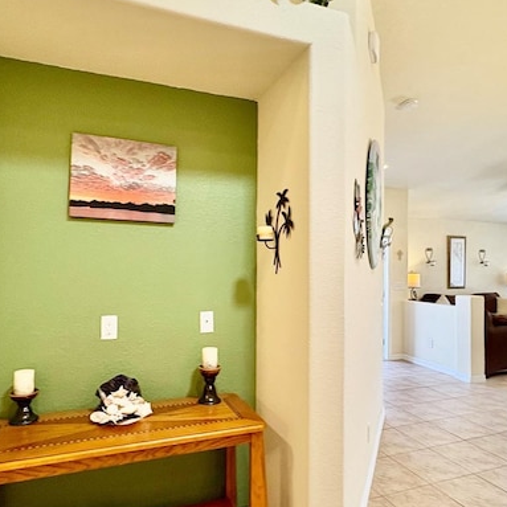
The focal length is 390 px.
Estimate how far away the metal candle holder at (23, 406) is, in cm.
164.6
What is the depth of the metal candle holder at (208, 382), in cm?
191.1
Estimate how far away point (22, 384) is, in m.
1.65
